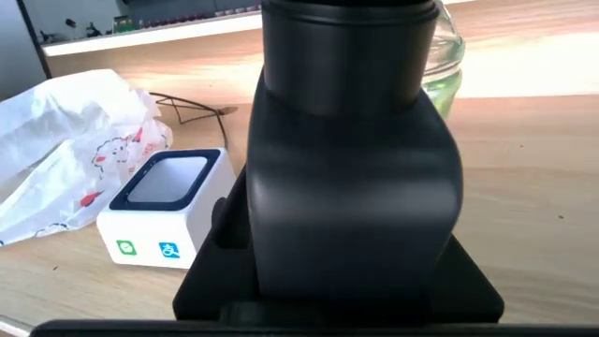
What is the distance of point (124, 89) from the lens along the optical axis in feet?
1.614

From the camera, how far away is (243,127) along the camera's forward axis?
57.7cm

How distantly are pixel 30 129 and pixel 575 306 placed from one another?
745 mm

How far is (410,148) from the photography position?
0.055 meters

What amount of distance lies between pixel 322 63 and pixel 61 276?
38.7 centimetres

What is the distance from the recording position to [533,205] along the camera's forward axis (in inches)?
11.62

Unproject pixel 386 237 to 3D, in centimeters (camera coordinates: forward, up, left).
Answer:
(5.7, -1.2, -1.6)

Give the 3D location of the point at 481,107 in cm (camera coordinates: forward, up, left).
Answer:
(47.3, 9.7, -28.3)

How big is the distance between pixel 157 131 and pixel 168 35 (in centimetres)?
19.6

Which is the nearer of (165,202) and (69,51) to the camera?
(165,202)

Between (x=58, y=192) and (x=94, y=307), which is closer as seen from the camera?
(x=94, y=307)

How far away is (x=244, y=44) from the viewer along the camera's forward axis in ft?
2.036

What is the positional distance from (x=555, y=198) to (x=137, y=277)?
0.413 metres

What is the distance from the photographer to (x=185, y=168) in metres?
0.318

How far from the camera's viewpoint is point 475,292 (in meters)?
0.070

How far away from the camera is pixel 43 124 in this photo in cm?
54.3

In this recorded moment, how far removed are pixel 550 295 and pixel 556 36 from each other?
39.5 cm

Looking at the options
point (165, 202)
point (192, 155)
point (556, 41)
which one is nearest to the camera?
point (165, 202)

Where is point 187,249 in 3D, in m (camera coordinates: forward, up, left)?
(0.261, -0.068, 0.094)

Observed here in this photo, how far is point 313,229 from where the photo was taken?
5.6 centimetres

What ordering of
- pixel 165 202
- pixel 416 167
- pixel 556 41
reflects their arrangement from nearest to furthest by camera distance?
pixel 416 167 → pixel 165 202 → pixel 556 41

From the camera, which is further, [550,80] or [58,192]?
[550,80]

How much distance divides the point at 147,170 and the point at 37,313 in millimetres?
161
